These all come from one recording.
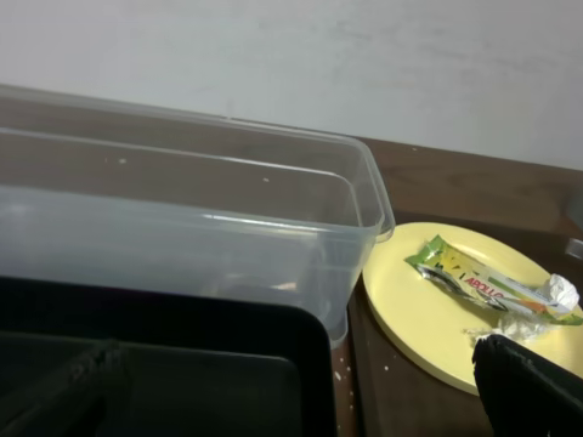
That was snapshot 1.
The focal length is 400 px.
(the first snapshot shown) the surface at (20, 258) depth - 24.1cm.
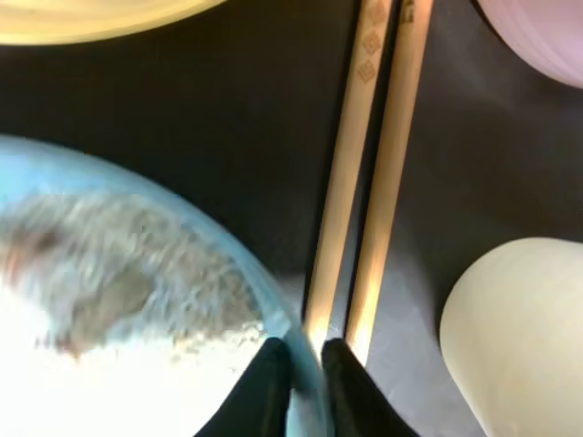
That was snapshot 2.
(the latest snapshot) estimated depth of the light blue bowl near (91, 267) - 10.5cm.
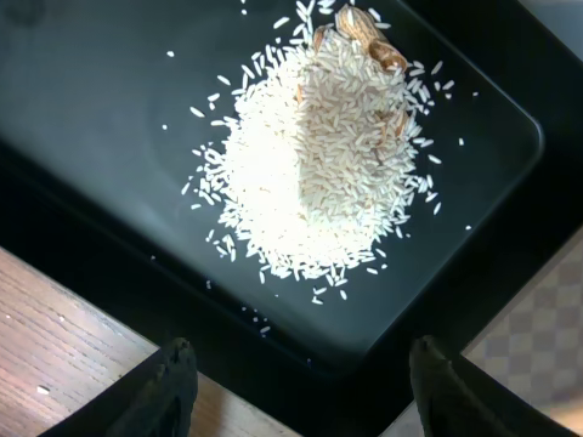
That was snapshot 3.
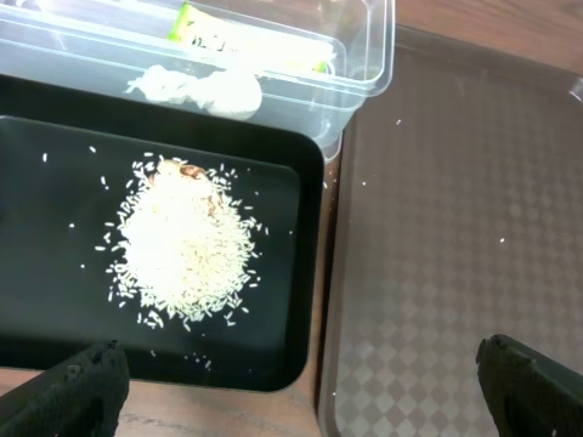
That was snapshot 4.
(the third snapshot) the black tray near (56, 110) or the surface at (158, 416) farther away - The black tray near (56, 110).
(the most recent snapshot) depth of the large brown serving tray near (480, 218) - 35.5cm.
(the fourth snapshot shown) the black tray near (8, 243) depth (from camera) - 27.9cm.
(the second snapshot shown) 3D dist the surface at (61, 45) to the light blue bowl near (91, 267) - 5.7cm.
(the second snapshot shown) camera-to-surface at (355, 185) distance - 10.8cm.
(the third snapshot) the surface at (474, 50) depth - 16.8cm.
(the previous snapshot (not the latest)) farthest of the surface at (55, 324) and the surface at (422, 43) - The surface at (55, 324).
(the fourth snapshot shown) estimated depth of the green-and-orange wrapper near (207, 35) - 35.1cm.
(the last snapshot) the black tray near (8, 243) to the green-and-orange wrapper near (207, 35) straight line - 23.0cm.
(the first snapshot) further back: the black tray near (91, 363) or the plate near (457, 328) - The plate.
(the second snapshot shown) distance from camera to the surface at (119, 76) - 10.1cm.
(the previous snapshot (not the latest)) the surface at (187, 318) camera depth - 18.7cm.
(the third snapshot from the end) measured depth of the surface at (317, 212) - 11.5cm.
